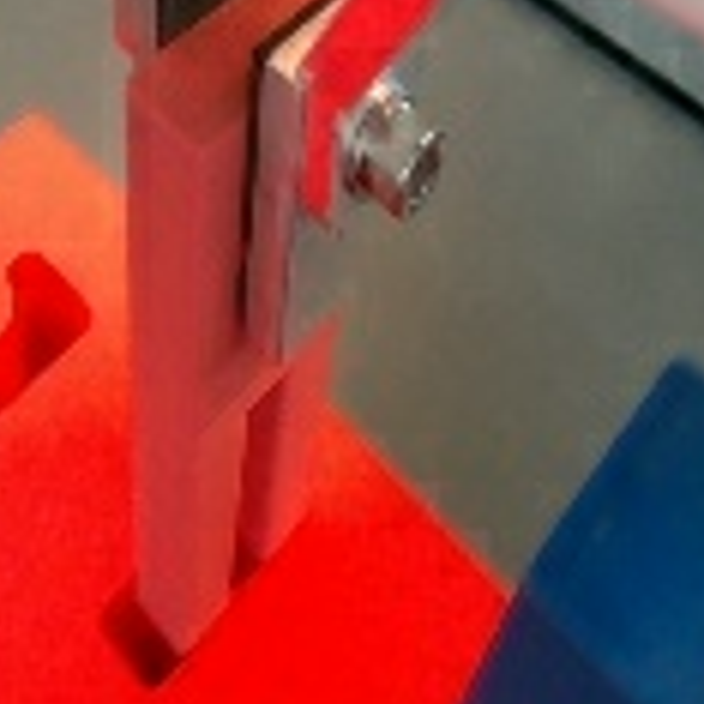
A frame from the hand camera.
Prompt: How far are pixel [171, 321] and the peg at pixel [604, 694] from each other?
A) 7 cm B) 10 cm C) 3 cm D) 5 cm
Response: A

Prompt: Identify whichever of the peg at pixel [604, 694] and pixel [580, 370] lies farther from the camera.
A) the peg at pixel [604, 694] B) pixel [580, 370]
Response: B

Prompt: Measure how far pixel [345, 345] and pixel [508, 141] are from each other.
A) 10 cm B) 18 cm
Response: A

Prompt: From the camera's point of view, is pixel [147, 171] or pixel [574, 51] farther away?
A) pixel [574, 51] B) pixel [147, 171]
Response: A

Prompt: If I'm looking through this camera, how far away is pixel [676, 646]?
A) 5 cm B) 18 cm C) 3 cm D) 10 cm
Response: D

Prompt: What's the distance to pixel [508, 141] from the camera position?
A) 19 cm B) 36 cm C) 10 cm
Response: B

